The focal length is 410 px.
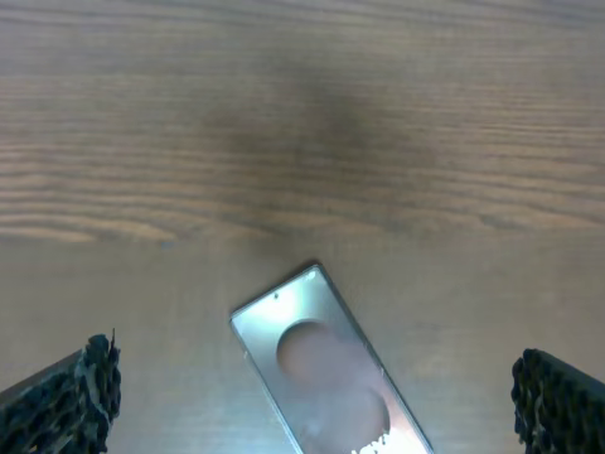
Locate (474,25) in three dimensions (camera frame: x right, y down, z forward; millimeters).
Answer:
(159, -186, 368)

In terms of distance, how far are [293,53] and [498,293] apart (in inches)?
10.40

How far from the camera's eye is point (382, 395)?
283 mm

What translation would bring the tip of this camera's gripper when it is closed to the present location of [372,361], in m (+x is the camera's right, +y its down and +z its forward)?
(0.045, 0.061, 0.193)

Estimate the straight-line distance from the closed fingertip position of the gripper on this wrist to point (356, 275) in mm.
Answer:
221

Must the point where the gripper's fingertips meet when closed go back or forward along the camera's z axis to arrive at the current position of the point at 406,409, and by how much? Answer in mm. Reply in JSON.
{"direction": "forward", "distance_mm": 187}

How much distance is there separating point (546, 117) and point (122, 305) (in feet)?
1.25

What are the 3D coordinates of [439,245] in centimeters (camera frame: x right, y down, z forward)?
(10.8, 1.4, 31.8)

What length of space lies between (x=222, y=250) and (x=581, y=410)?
0.27m

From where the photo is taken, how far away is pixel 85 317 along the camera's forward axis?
307mm

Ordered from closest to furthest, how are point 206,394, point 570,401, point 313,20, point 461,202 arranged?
point 570,401 → point 206,394 → point 461,202 → point 313,20

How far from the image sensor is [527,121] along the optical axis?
1.130ft

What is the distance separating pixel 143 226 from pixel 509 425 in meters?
0.31

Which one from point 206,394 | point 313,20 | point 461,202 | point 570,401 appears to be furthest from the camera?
point 313,20

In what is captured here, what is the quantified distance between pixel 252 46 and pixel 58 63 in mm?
165

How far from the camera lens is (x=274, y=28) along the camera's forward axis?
366 millimetres

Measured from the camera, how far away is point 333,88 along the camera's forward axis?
1.154ft

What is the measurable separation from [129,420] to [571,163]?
401mm

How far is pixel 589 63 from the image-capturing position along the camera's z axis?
35.9 cm

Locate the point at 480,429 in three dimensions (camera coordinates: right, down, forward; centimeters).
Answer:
(12.9, 14.6, 28.6)

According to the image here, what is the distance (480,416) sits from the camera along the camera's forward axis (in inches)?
11.34

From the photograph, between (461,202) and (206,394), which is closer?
(206,394)

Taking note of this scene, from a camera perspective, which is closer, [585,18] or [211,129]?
[211,129]

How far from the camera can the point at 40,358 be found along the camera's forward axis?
30.0 centimetres

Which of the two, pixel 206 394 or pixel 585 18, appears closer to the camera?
pixel 206 394

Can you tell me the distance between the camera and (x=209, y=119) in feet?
1.13

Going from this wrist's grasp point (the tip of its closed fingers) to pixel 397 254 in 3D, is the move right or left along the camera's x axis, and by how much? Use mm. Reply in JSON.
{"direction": "right", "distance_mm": 70}
